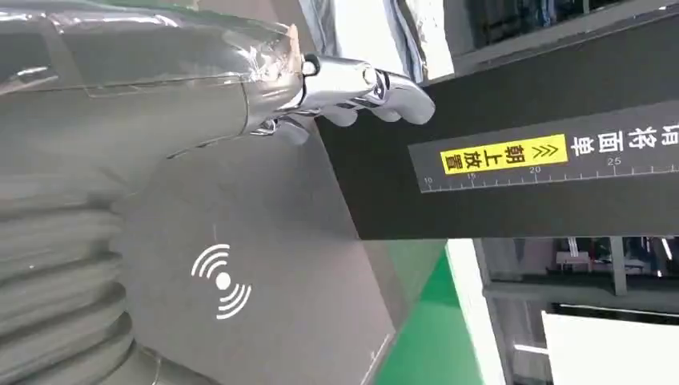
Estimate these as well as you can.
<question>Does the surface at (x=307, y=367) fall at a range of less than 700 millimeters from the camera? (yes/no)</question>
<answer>yes</answer>
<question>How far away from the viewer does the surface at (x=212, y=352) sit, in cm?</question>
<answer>23.2 centimeters</answer>
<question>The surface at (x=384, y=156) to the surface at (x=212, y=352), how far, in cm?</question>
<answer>20.5 centimeters</answer>
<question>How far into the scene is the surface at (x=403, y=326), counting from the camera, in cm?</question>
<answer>46.4 centimeters</answer>
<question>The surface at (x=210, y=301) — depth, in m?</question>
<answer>0.234 meters</answer>
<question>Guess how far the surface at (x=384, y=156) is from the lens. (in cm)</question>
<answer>31.2 centimeters</answer>
